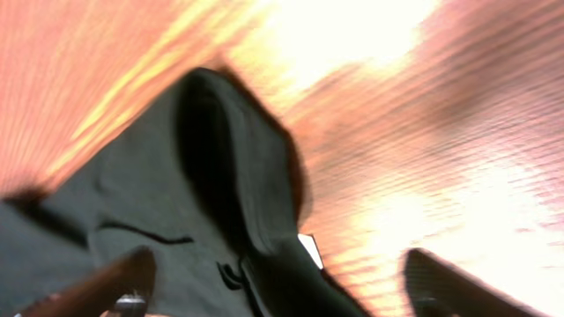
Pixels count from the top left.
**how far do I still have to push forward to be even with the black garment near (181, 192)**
Something like 0.10 meters.

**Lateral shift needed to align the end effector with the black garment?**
It's 0.07 meters left.

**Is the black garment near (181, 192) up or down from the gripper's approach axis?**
Shift down.

